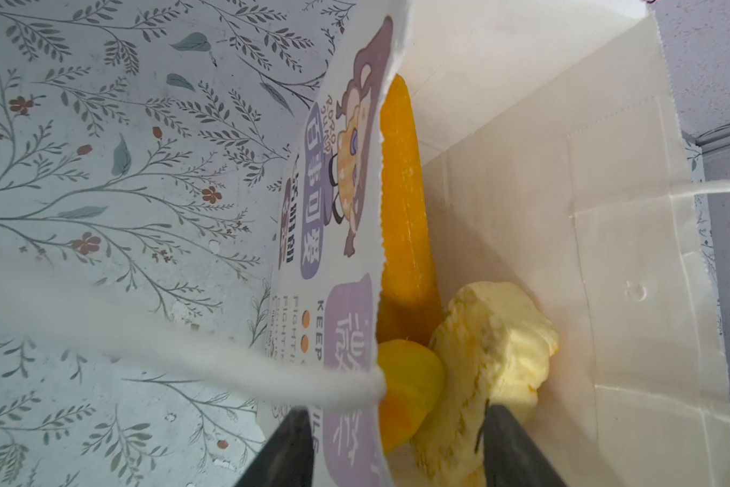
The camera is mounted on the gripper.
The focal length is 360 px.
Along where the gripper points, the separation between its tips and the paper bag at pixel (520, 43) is 4.9in.
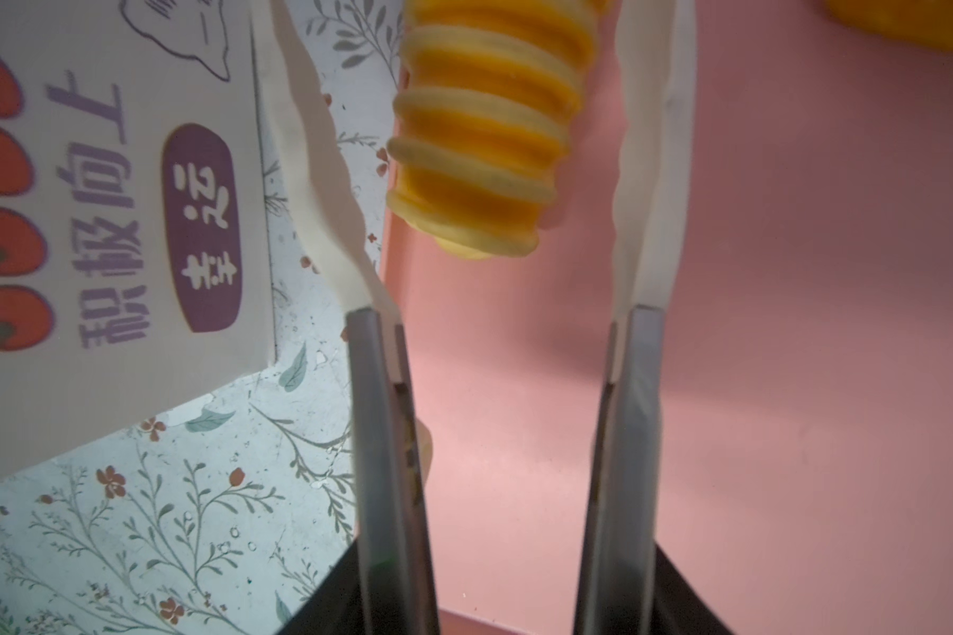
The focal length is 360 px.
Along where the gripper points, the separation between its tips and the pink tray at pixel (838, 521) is 1.1in.
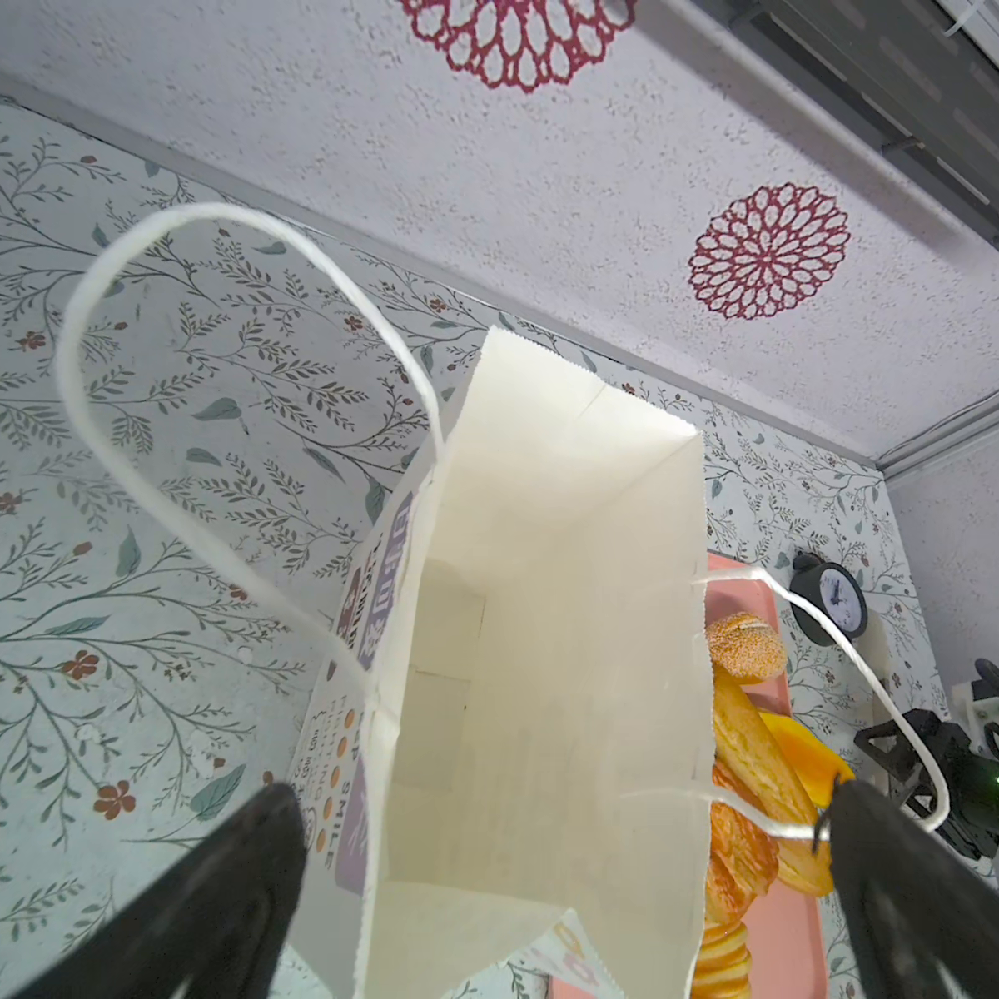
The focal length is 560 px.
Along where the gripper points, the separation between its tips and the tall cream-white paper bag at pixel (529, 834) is 4.8in.
